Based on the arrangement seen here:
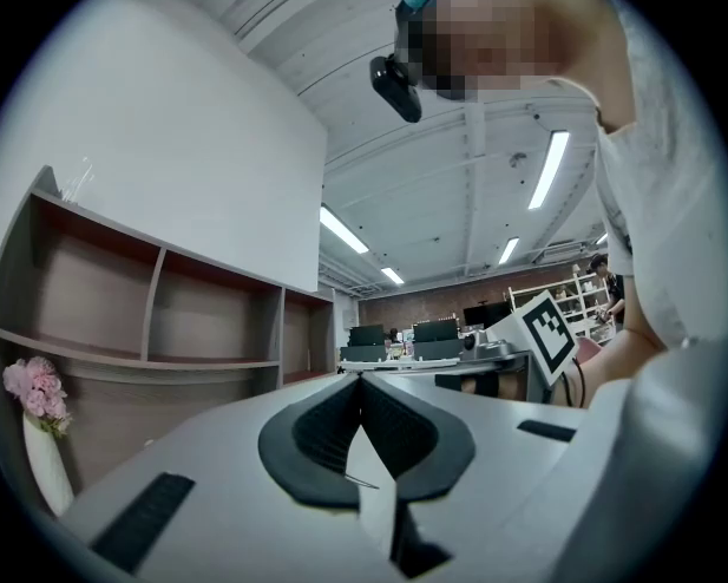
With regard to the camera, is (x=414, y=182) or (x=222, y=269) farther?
(x=414, y=182)

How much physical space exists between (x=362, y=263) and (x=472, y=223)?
2436 millimetres

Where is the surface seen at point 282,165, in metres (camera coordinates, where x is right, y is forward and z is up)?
(-0.406, 0.733, 0.634)

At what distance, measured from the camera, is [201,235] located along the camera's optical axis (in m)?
0.389

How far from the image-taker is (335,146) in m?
1.453

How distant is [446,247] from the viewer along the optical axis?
3554 mm

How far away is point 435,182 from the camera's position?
195.7 cm

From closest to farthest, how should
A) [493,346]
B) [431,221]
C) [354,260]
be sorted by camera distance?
[493,346] → [431,221] → [354,260]

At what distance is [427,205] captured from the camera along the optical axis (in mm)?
2380

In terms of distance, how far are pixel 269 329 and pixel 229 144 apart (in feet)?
2.381

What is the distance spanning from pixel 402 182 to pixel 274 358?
2.123m

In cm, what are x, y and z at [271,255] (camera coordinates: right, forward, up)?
(-35.4, 63.0, 13.9)

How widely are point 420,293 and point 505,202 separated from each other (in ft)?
9.970

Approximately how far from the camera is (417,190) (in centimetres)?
209.7

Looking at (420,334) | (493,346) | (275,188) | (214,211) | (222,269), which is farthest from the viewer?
(420,334)

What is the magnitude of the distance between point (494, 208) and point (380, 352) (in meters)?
2.945

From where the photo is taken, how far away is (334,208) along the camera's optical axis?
2.195 m

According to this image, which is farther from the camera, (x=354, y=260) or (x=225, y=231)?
(x=354, y=260)

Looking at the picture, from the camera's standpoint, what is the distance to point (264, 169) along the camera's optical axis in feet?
2.065

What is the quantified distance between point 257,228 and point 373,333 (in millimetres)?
2482

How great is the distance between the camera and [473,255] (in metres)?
3.886

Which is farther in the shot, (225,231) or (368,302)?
(368,302)

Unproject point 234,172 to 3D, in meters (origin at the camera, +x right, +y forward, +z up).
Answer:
(-0.477, 0.491, 0.440)
